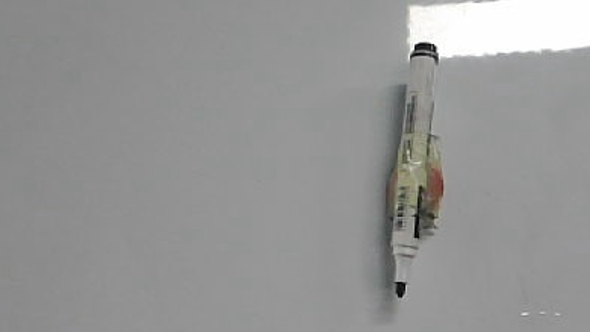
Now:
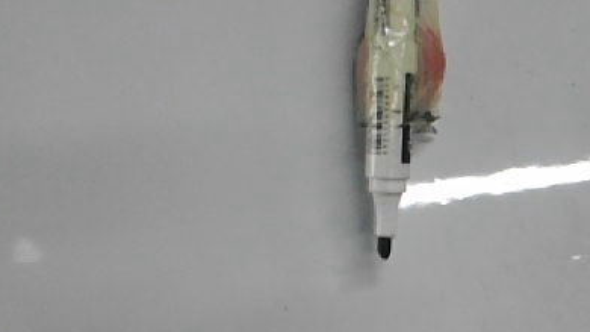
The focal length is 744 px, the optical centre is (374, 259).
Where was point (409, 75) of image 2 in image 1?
[421, 187]
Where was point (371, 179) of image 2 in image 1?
[394, 246]
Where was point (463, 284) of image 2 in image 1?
[450, 326]
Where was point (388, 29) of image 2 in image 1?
[410, 160]
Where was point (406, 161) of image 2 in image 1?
[417, 237]
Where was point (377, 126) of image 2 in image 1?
[399, 215]
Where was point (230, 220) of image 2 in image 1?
[302, 274]
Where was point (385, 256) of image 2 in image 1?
[400, 296]
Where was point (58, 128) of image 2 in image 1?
[203, 211]
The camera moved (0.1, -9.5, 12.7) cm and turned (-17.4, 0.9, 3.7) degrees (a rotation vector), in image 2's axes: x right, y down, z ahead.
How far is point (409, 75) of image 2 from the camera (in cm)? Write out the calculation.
Same point in image 1: (421, 187)
Lens distortion: small
Without the rotation = (421, 187) rotated by (17.4, -0.9, -3.7) degrees = (400, -58)
Shift in y = -58 - 75 = -133 px
Pixels from centre = -58 - 259 = -317 px
Depth = (focal length · move down - pixels from centre · move ahead) / shift = (744 · (-9.5) - (-317) · 12.7) / (-133) = (-7068 - (-4025.9)) / (-133) = -3042.1 / (-133) = 22.9 cm
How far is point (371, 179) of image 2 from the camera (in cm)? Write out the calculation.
Same point in image 1: (394, 246)
Lens distortion: small
Without the rotation = (394, 246) rotated by (17.4, -0.9, -3.7) degrees = (374, 11)
Shift in y = 11 - 179 = -168 px
Pixels from centre = 11 - 259 = -248 px
Depth = (focal length · move down - pixels from centre · move ahead) / shift = (744 · (-9.5) - (-248) · 12.7) / (-168) = (-7068 - (-3149.6)) / (-168) = -3918.4 / (-168) = 23.3 cm
